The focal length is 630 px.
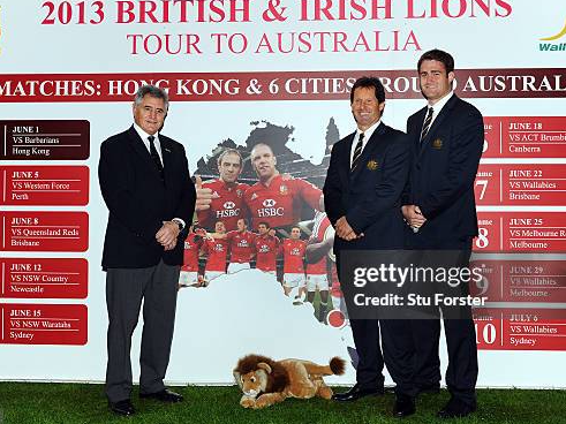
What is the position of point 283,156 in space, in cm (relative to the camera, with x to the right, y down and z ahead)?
(0, -30, 346)

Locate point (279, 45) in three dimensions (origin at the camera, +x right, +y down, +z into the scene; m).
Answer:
(-0.02, -0.91, 3.47)

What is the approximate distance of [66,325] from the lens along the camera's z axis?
3.53 m

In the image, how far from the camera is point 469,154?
305 centimetres

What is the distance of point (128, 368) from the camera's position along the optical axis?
305 cm

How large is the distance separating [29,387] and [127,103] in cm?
165

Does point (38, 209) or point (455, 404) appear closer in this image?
point (455, 404)

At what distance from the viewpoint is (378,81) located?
330 centimetres

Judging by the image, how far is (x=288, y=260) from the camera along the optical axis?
3.44m

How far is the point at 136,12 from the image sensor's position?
3520 millimetres

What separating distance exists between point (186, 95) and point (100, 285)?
3.80 ft

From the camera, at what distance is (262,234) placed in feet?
11.3

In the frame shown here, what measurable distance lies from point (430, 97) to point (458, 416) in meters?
1.55

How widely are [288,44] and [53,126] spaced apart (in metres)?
1.39

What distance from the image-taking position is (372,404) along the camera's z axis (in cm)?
315

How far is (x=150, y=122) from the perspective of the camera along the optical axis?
319 centimetres

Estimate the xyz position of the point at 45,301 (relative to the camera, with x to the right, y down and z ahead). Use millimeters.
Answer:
(-1329, 500, 3537)

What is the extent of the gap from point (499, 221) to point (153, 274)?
1.83 meters

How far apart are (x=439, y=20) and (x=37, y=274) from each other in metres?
2.61
